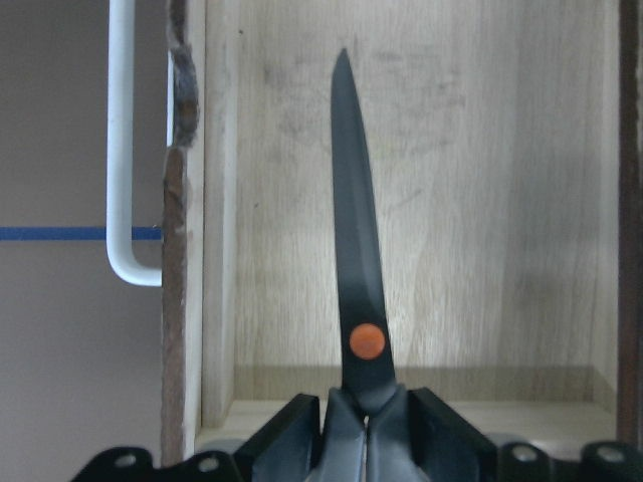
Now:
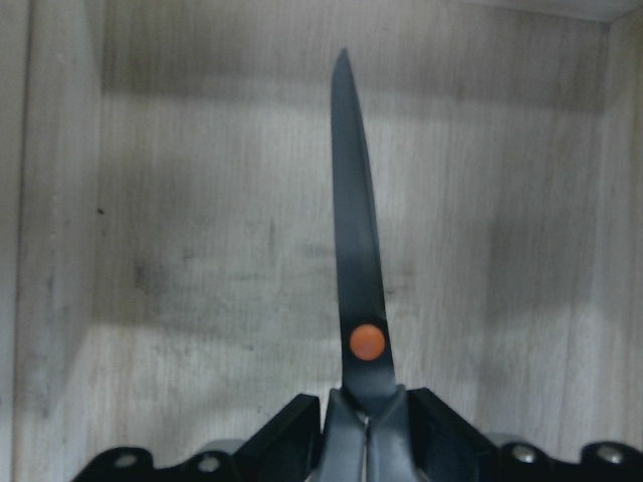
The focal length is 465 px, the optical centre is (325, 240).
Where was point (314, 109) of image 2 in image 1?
out of view
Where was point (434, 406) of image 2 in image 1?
on the gripper
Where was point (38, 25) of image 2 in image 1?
out of view
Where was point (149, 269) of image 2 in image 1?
[273, 72]
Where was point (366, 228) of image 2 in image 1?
moved
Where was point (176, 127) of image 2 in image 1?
out of view
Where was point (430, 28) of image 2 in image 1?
out of view
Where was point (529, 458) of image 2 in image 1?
on the gripper
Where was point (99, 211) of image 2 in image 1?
[240, 33]
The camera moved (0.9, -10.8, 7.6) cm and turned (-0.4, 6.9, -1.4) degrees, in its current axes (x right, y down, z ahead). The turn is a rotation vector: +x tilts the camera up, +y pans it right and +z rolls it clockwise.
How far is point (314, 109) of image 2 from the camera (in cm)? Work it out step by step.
Match in image 1: out of view, so can't triangulate
Depth by eye ~ 18.6 cm
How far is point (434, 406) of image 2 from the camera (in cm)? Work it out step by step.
Match in image 1: it moves with the camera, so can't triangulate
Depth by eye ~ 13.7 cm
